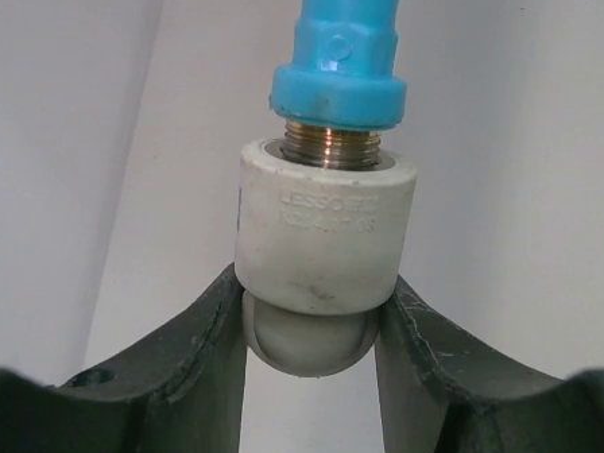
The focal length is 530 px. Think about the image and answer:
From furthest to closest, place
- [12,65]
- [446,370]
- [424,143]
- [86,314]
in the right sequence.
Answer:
[86,314] → [12,65] → [424,143] → [446,370]

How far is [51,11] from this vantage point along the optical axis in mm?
646

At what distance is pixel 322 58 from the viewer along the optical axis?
95 mm

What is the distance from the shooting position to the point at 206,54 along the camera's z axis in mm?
632

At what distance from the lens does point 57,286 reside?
705 mm

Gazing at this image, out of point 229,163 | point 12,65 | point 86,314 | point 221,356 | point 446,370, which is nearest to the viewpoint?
point 446,370

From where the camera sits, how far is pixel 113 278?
2.324 ft

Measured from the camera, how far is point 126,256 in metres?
0.69

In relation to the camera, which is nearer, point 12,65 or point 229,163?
point 229,163

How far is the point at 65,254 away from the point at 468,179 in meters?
0.55

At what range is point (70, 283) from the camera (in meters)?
0.72

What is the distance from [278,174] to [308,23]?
29mm

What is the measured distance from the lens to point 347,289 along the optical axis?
4.07 inches

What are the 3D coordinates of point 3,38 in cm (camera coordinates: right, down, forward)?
(-34.9, -22.0, 61.5)

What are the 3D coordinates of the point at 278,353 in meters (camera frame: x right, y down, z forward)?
(-0.005, 0.027, 0.114)

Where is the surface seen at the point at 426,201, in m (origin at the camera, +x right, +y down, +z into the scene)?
(0.096, -0.019, 0.401)

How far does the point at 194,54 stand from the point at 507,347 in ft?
1.65

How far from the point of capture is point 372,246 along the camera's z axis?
0.10 metres

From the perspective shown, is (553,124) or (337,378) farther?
(337,378)

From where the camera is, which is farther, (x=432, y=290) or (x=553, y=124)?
(x=432, y=290)

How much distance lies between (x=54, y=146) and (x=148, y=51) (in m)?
0.19

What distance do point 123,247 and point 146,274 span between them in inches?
2.89
